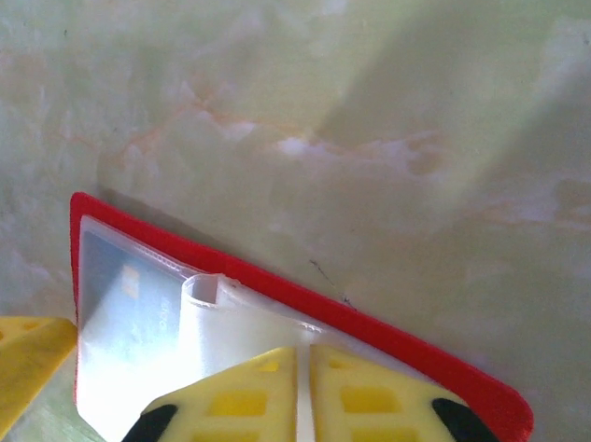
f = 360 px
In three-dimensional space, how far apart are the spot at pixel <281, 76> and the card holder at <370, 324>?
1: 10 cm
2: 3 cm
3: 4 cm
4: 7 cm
4
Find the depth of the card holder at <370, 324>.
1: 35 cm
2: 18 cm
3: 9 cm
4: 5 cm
3
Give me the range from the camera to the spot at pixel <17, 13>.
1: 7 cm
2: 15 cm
2
